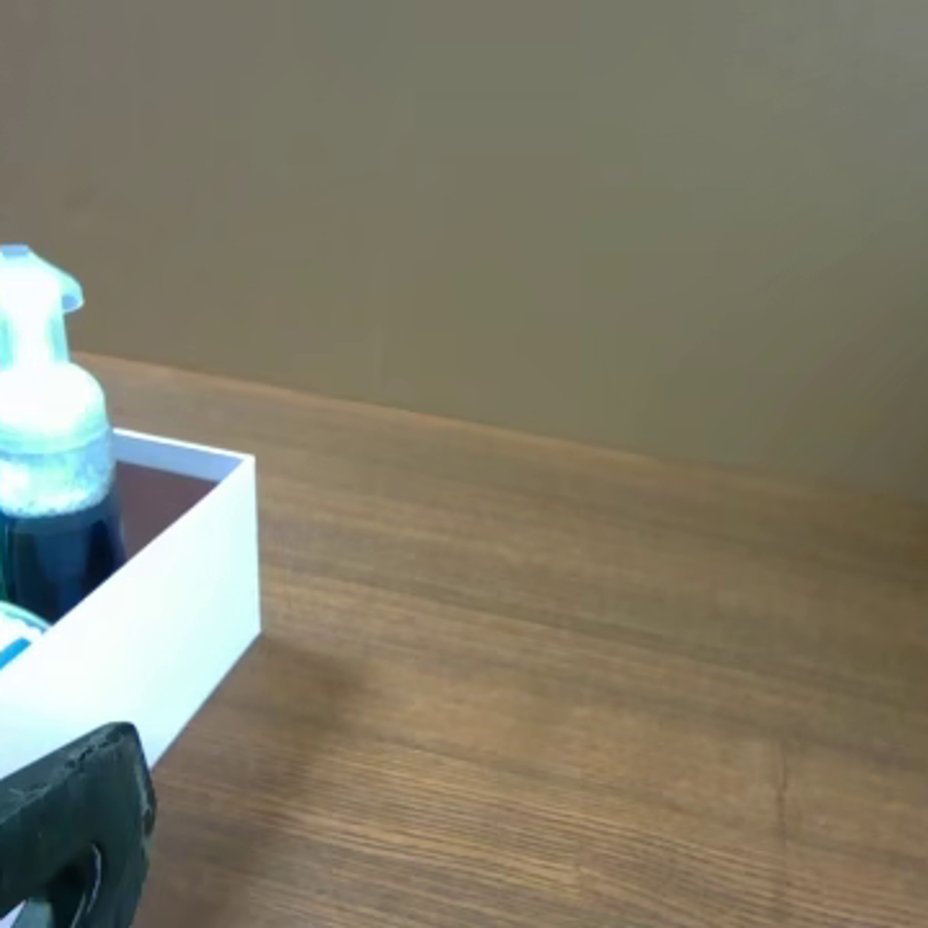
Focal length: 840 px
- distance from fingertips to the bottle @ (39, 400): 28.2 cm.
